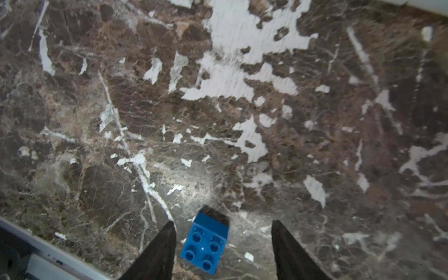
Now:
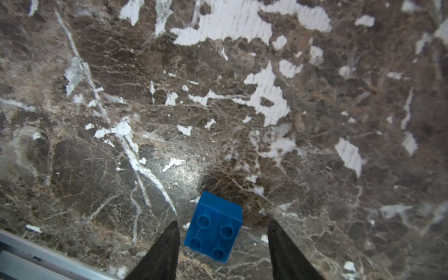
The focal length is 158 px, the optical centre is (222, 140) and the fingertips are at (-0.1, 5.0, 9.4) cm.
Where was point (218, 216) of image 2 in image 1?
[208, 233]
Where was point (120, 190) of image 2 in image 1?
[132, 208]
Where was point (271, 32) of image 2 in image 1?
[253, 93]
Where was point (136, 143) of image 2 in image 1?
[148, 171]
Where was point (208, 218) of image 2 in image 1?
[200, 235]
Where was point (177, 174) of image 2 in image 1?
[178, 197]
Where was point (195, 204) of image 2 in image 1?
[191, 223]
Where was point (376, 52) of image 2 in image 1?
[332, 111]
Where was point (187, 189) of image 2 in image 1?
[185, 210]
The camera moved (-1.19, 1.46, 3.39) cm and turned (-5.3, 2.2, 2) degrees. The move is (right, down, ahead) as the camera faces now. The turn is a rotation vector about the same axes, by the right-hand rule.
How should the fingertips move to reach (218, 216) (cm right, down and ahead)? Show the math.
Same point in image 1: (208, 233)
Lens distortion: small, but non-square pixels can throw off triangulation
Depth by eye ≈ 10.3 cm
Right of the camera ≈ -0.3 cm
Down from the camera ≈ 4.6 cm
Offset = (right, down, depth) − fingertips = (-0.3, 4.6, 10.3) − (-0.1, 5.0, 9.4) = (-0.2, -0.4, 0.9) cm
Would the fingertips close on that exact spot? maybe
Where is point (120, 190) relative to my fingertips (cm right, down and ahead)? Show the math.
Same point in image 1: (132, 208)
Lens distortion: small
With the camera's turn undone = (132, 208) rotated by (5.3, -2.2, -2) degrees = (129, 196)
Shift in x = 129 − 120 = 9 px, too small to triangulate
Depth by eye ≈ 13.0 cm
Right of the camera ≈ -8.5 cm
Down from the camera ≈ 3.9 cm
Offset = (right, down, depth) − fingertips = (-8.5, 3.9, 13.0) − (-0.1, 5.0, 9.4) = (-8.4, -1.1, 3.6) cm
Would the fingertips close on that exact spot? no
